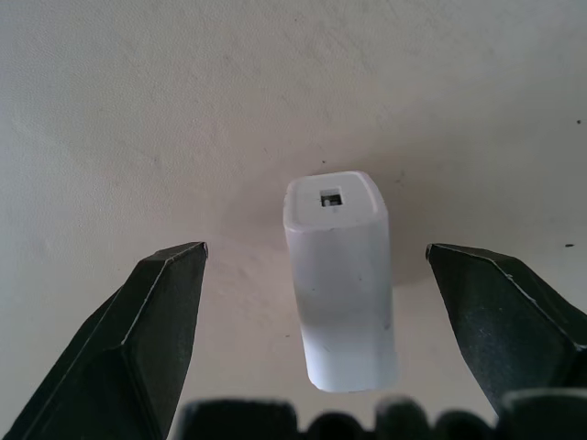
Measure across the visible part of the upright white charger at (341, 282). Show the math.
Physical size ≈ 2.3 cm
Edge pixels: (294, 288), (390, 276)
Size in pixels = √((390 − 294)² + (288 − 276)²) = 97 px
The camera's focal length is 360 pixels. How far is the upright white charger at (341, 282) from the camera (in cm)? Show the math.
Depth = focal length × physical size / size in pixels = 360 × 2.3 / 97 = 8.5 cm
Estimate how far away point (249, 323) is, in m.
0.129
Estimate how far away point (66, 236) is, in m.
0.124
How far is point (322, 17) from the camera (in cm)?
9.4
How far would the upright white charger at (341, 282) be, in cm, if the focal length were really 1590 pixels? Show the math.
Depth = focal length × physical size / size in pixels = 1590 × 2.3 / 97 = 37.7 cm
